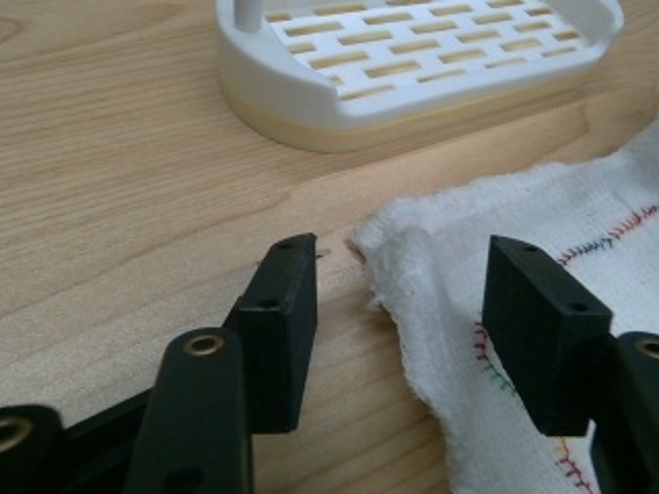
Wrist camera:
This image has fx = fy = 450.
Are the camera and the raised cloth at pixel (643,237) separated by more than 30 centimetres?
no

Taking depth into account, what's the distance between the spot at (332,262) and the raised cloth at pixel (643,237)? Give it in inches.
3.8 inches

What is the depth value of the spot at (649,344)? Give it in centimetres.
6.2 centimetres

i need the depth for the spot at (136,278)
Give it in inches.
4.3 inches

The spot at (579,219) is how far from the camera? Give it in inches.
5.2 inches

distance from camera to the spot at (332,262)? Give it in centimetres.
12.1 centimetres

